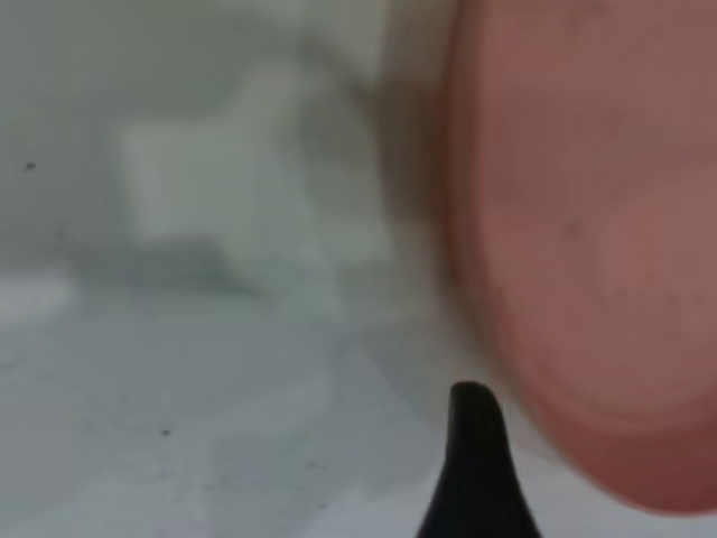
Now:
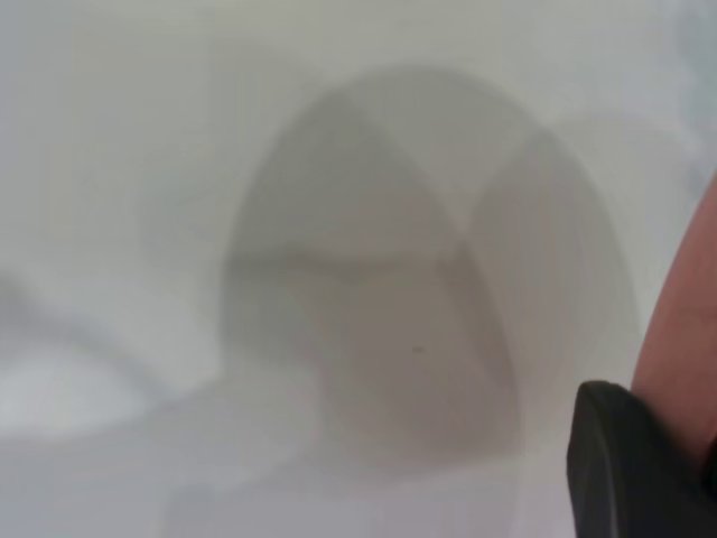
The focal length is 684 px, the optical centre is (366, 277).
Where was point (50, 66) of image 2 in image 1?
out of view
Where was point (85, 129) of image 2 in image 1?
out of view
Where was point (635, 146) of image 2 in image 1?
out of view
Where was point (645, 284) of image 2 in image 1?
out of view
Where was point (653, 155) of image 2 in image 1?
out of view
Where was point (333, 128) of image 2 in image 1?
out of view
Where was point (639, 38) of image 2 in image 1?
out of view
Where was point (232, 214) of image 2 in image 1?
out of view
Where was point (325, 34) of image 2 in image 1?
out of view
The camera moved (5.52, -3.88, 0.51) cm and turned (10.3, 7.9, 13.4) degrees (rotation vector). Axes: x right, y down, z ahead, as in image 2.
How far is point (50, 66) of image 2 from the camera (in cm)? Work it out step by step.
Same point in image 1: out of view, so can't triangulate
Estimated depth ≈ 15.8 cm
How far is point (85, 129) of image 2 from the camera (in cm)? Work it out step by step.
Same point in image 1: out of view, so can't triangulate
Estimated depth ≈ 16.1 cm
